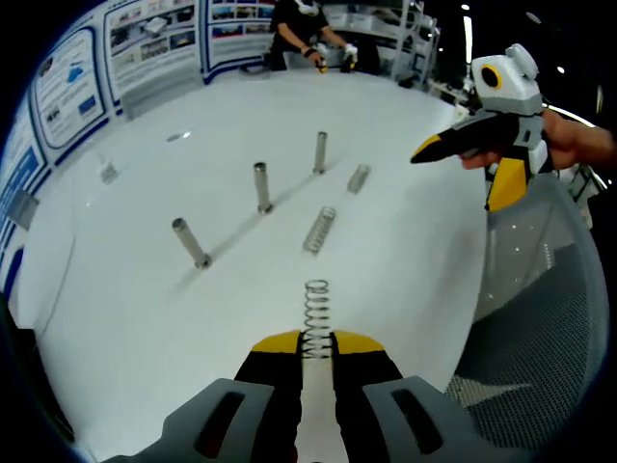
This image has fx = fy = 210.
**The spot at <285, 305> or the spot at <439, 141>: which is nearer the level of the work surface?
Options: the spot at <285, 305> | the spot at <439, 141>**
the spot at <285, 305>

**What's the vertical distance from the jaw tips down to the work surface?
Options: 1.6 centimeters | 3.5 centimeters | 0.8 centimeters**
3.5 centimeters

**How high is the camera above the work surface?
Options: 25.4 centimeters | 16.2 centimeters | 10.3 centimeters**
16.2 centimeters

